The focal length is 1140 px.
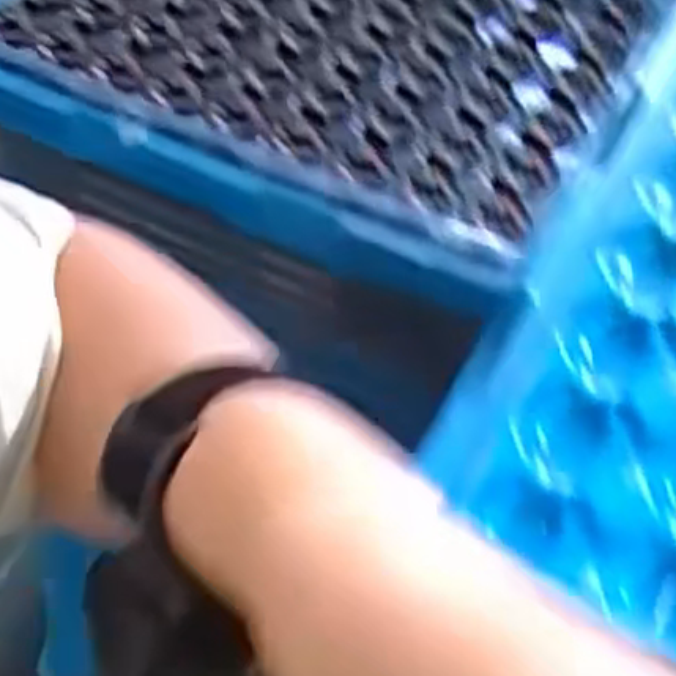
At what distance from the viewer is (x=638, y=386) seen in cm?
36.4

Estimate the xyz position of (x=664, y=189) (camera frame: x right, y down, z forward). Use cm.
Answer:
(11.2, -5.0, 41.2)

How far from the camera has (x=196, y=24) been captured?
678 mm

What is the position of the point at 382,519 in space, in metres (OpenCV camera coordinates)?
(0.010, 0.040, 0.252)

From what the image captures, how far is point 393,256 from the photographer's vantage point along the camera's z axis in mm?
592

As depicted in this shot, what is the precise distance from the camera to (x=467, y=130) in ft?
2.099

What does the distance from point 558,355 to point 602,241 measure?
2.00 inches

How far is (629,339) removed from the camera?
379 millimetres

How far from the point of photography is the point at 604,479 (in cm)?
33.9

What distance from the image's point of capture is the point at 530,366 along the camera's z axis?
0.355 m

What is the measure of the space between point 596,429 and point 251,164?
30.9cm

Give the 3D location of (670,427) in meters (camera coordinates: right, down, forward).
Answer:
(0.099, 0.028, 0.353)

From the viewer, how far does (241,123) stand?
63.1 centimetres

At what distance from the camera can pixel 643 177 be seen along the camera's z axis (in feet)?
1.336
